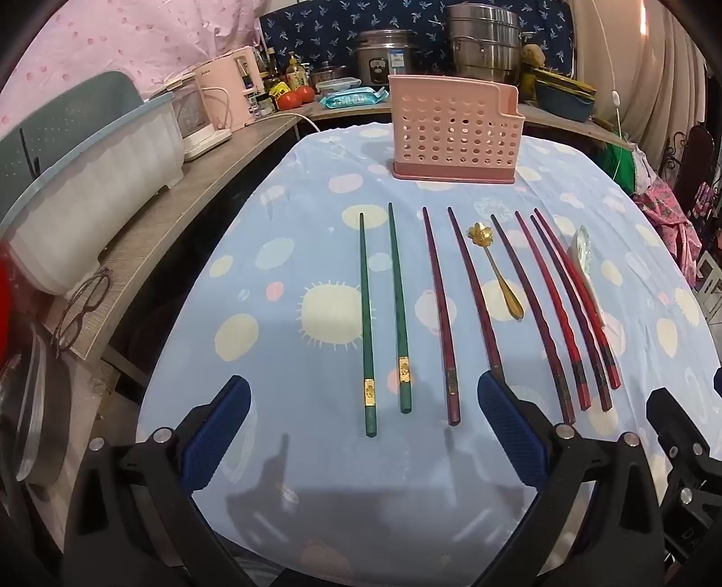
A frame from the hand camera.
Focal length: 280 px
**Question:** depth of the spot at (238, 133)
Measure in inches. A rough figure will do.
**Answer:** approx. 23 inches

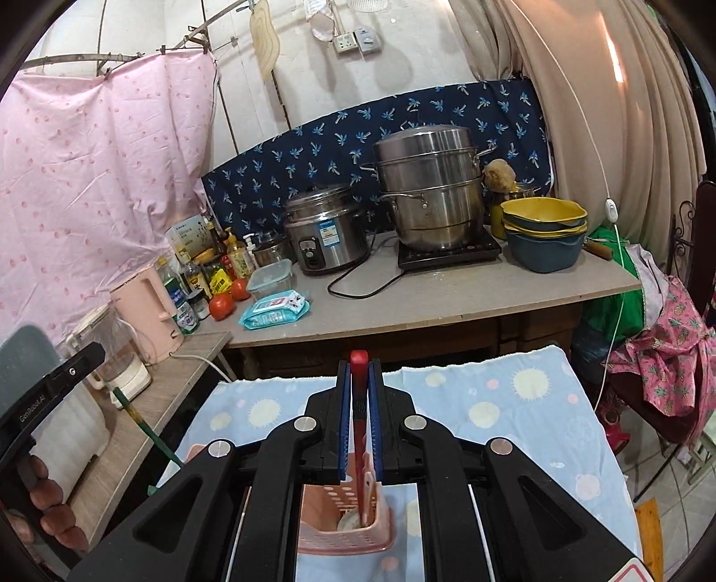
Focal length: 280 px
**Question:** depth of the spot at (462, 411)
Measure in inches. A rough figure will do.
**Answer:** approx. 14 inches

